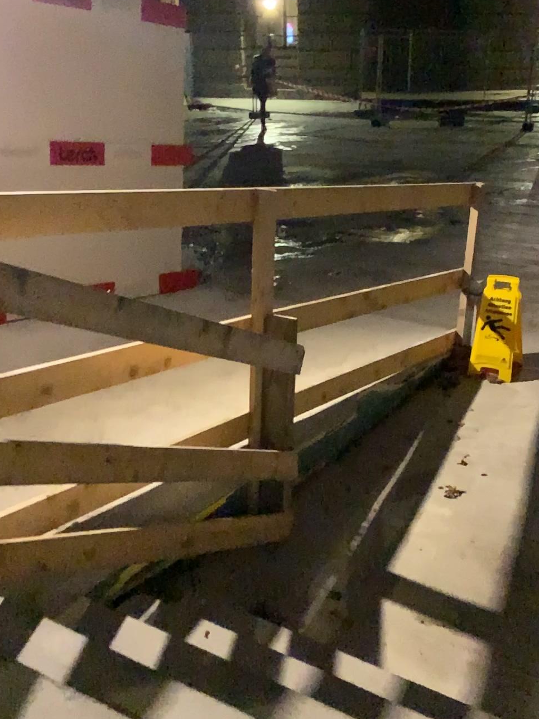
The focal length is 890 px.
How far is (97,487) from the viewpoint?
293 cm

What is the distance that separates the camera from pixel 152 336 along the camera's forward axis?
2890 millimetres

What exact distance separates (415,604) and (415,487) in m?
0.95

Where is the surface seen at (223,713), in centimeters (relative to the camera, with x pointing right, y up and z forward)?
(-11, -86, 213)

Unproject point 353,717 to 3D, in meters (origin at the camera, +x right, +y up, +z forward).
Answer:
(0.23, -0.97, 2.36)

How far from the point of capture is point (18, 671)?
202cm

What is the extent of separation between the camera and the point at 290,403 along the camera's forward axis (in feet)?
13.8

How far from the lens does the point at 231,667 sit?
8.41 feet

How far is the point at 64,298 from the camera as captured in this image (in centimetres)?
255

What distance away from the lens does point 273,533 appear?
3804mm

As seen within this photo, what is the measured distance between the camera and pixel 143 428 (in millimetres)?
3945

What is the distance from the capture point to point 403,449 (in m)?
4.71

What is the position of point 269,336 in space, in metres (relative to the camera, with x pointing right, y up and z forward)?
(0.00, 0.09, 3.66)

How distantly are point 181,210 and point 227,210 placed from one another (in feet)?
0.91

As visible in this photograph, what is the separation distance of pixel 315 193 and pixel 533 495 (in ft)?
5.87
